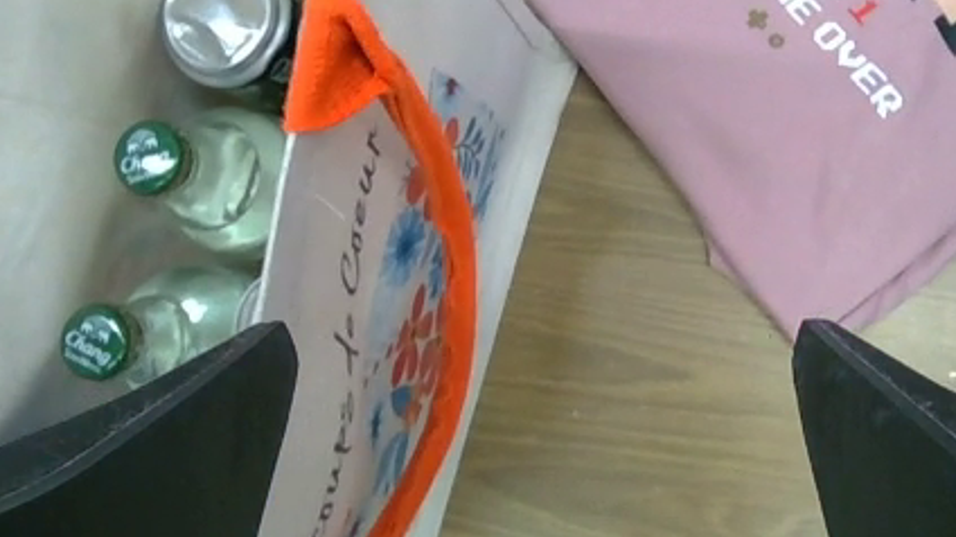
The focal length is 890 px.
Would the bright pink cloth near 835,34 be left of centre in a horizontally flipped copy of this image? Answer: Yes.
Seen through the front of a slide of this image, which side holds the bright pink cloth near 835,34, left or right? Answer: Right.
